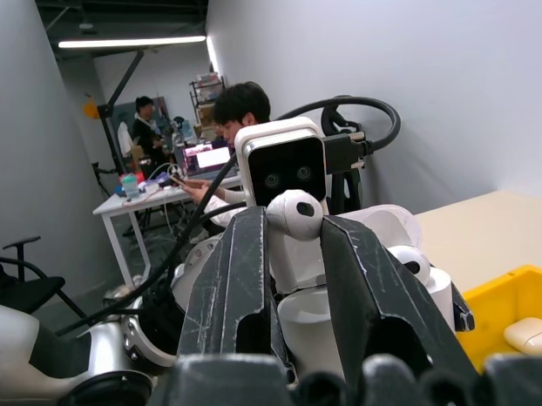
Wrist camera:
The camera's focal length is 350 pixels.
Report the depth difference of the surface at x=230, y=231 with respect to the surface at x=189, y=376. Measure in centimeters. Digits only.
3.5

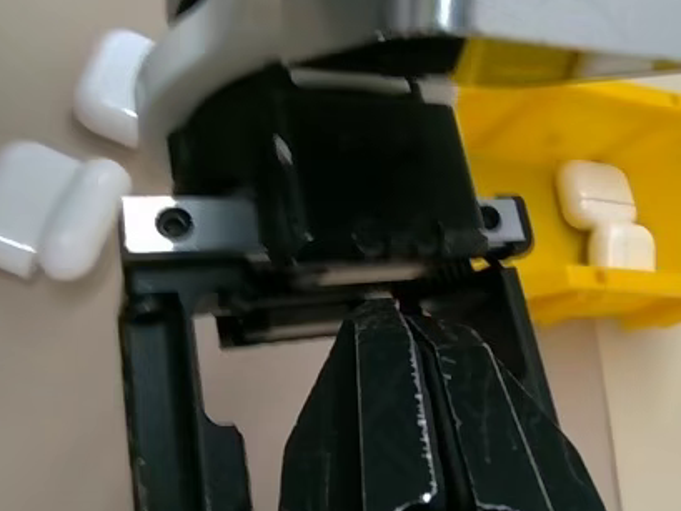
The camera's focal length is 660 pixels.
Report the depth difference of the surface at x=641, y=119 with respect to the surface at x=22, y=124. Measure in centimeters. Digits only.
7.2

